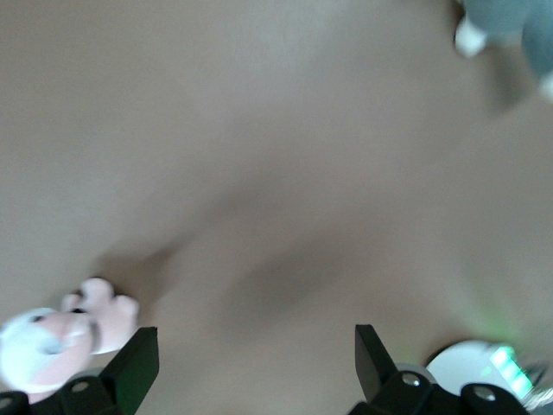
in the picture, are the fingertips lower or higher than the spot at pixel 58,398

In the picture, the fingertips appear higher than the spot at pixel 58,398.

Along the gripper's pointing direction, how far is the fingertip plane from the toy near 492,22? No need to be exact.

Around 0.26 m forward.

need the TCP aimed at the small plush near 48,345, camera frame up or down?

Down, in the camera frame.

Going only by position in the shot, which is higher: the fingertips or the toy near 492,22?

In the shot, the toy near 492,22 appears higher than the fingertips.

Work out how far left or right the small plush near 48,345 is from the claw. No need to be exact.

My estimate is 0.28 m left.

